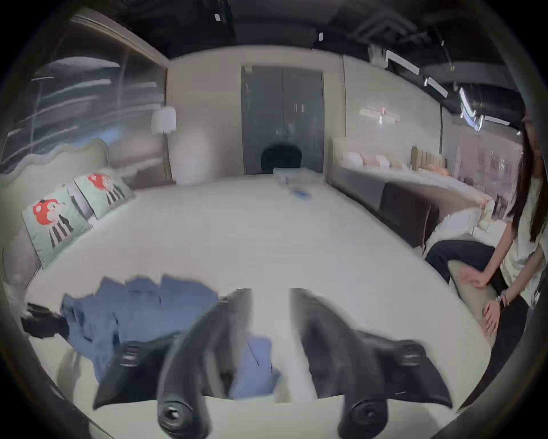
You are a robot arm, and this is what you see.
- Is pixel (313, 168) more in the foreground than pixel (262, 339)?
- no
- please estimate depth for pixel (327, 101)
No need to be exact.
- 229 cm
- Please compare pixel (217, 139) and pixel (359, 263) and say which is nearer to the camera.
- pixel (359, 263)
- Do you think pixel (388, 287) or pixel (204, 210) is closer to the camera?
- pixel (388, 287)
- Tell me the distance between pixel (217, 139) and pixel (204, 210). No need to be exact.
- 229 cm
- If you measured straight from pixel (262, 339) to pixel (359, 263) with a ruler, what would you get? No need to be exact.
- 28 cm
